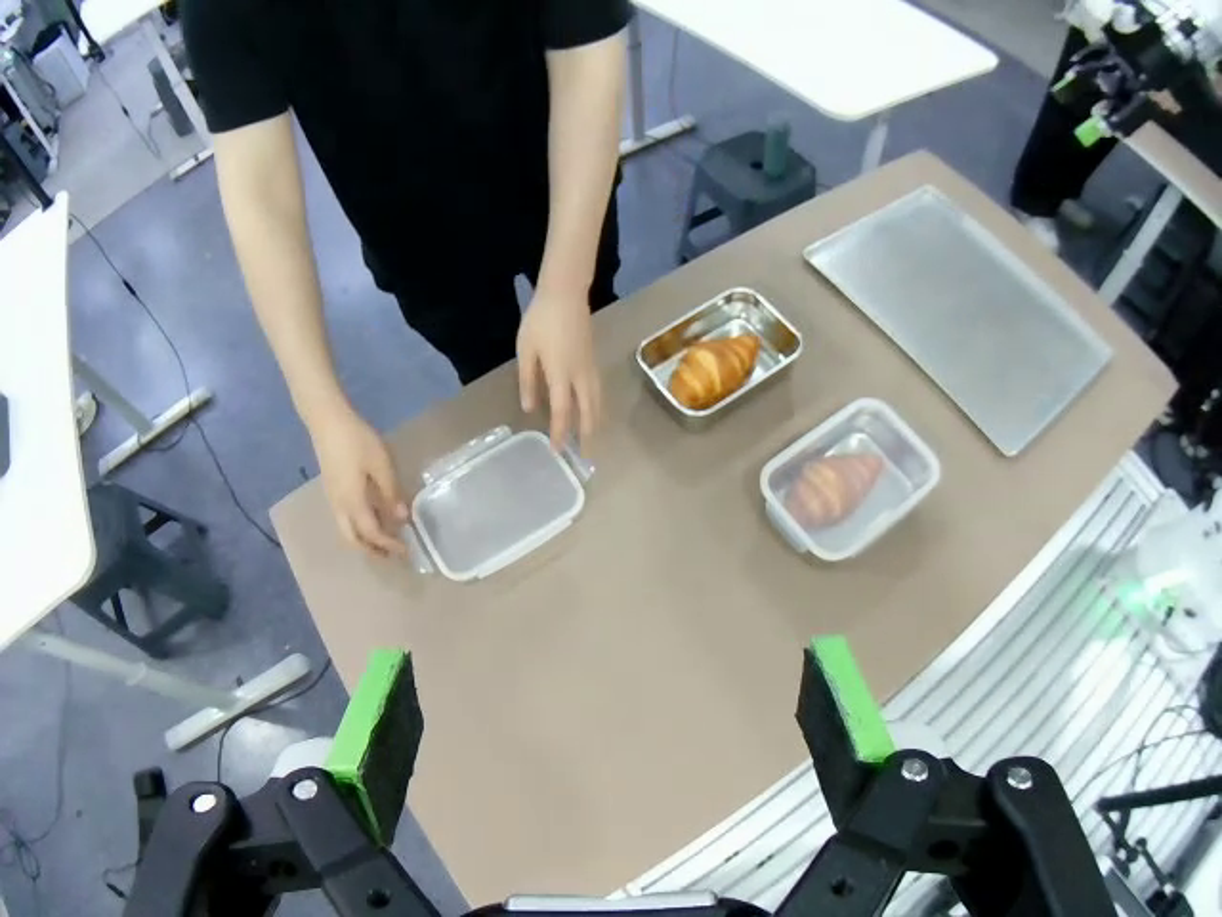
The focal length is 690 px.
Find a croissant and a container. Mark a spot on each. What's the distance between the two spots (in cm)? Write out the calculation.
Croissant: at (715, 367), depth: about 80.4 cm
Container: at (863, 428), depth: about 78.5 cm
Offset in the image plane: about 19.2 cm
Depth offset = 80.4 - 78.5 = 1.9 cm
Total distance = sqrt(offset in the image plane^2 + depth offset^2) = sqrt(19.2^2 + 1.9^2) = 19.3 cm
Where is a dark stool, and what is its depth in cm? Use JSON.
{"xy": [134, 562], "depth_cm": 138.5}
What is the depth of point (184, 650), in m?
1.67
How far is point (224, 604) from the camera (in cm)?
170.5
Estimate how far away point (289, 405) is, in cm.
198.2
